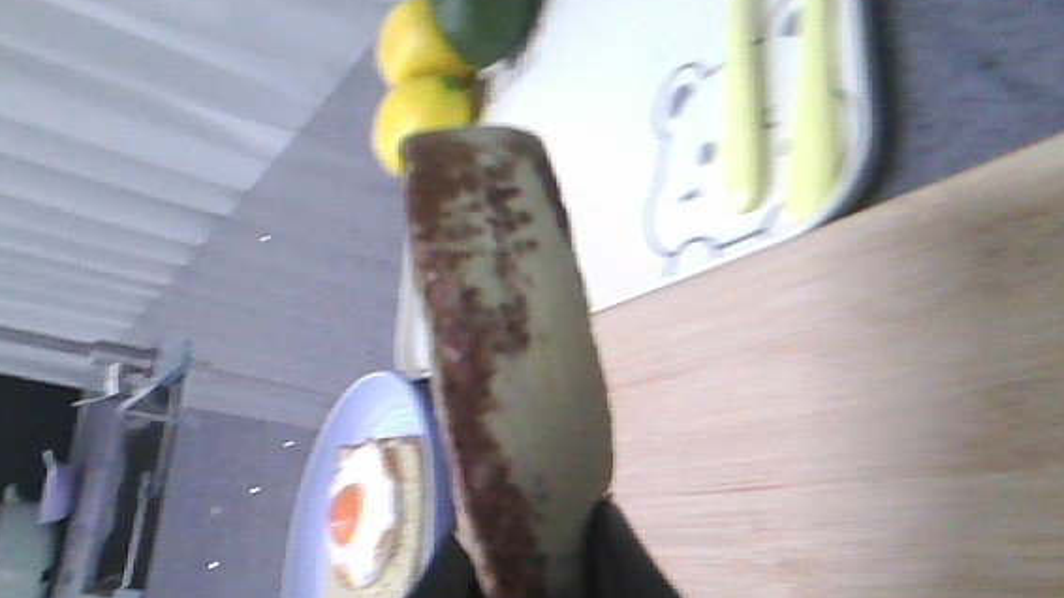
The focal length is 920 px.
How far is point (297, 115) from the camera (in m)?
0.990
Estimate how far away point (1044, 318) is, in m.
0.237
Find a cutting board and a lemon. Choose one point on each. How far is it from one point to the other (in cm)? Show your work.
Cutting board: pixel (875, 450), depth ≈ 27.1 cm
Lemon: pixel (427, 102), depth ≈ 58.7 cm
Gap across the image ≈ 24.0 cm
Depth gap = 58.7 − 27.1 = 31.6 cm
Total distance = √(gap across the image² + depth gap²) = √(24.0² + 31.6²) = 39.7 cm
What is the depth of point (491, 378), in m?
0.092
